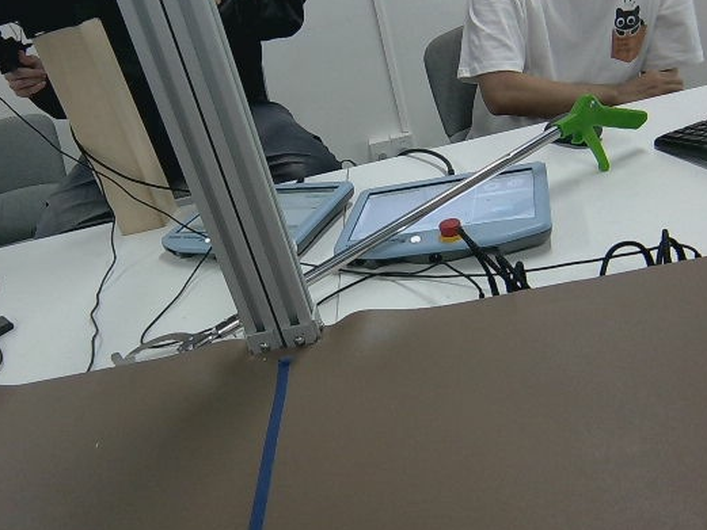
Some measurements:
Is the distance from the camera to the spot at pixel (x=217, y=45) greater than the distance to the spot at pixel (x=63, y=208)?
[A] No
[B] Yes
A
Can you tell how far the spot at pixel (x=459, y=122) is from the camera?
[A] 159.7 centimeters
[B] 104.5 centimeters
A
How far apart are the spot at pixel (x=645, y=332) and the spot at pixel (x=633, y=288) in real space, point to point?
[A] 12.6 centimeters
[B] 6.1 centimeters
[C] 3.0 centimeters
B
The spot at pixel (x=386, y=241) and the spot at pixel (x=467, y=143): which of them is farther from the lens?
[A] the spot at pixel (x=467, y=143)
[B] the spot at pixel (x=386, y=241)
A
